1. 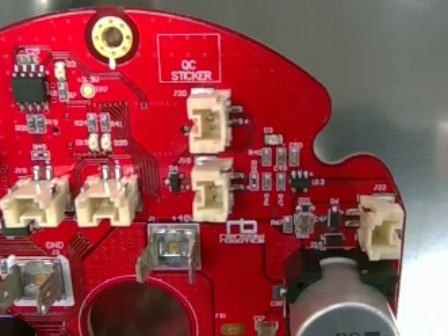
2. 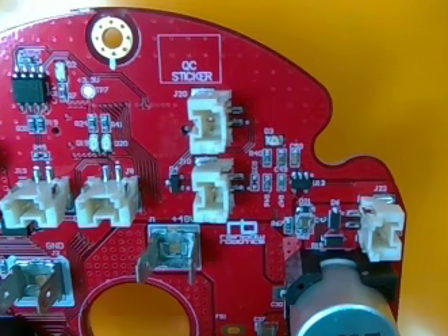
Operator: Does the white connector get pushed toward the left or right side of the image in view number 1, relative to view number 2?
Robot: right
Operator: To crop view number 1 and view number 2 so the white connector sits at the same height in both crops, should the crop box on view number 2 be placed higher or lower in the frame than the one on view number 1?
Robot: lower
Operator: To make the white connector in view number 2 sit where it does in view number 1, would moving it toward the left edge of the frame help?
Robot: no
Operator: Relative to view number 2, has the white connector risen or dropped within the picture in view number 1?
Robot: risen
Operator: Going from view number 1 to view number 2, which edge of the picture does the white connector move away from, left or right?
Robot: right
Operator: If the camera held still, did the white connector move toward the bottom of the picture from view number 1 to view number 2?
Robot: yes
